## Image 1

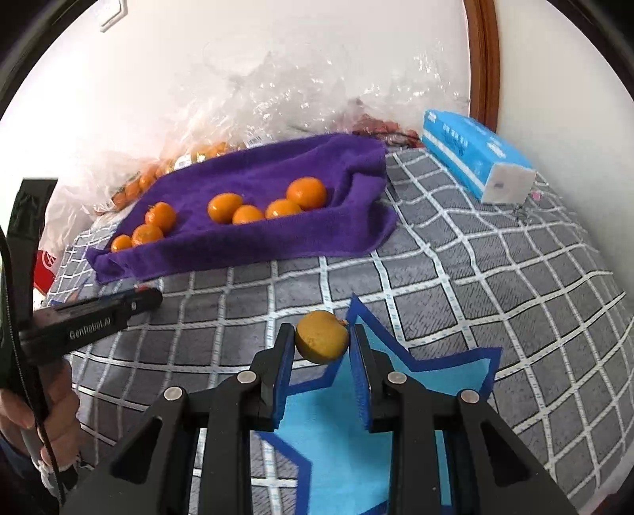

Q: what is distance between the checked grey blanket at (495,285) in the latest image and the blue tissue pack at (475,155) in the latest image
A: Roughly 14.8 cm.
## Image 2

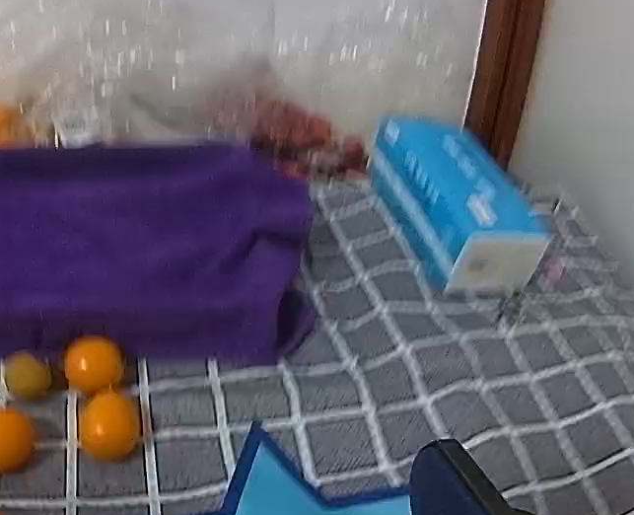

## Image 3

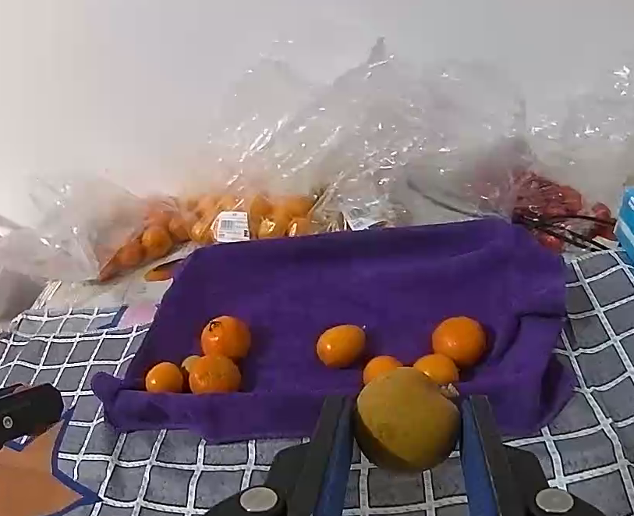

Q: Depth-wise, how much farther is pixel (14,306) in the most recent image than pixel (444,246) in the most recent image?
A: 20.8 cm farther.
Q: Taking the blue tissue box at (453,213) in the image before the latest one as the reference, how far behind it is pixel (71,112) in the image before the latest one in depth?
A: About 7.8 cm further away.
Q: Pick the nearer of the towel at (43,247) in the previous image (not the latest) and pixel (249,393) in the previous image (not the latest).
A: Pixel (249,393) in the previous image (not the latest), it seems.
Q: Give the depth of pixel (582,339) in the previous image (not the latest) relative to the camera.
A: Close to 43.1 cm.
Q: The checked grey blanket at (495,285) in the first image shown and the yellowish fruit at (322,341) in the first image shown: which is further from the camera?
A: That would be the checked grey blanket.
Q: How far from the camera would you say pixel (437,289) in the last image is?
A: 42.3 cm or so.
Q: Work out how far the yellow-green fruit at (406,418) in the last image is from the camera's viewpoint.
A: About 10.8 cm.
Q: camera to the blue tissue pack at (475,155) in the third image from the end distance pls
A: Depth: 20.3 cm.
